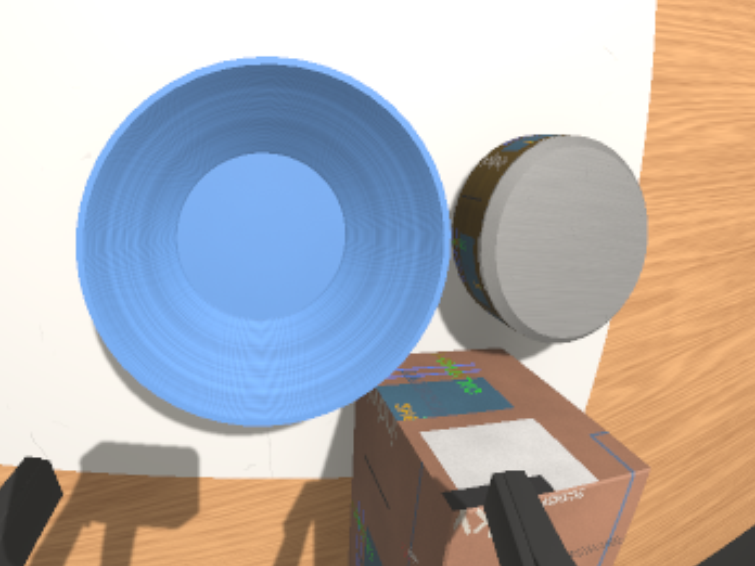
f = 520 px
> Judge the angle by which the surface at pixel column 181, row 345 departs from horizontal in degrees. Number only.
47
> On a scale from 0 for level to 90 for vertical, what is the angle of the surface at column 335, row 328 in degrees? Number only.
46
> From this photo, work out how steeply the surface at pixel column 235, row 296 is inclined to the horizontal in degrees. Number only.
0
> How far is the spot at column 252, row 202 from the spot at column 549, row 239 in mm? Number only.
111
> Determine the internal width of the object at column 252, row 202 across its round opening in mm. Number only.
117
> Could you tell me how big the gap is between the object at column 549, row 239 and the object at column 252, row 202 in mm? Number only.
17
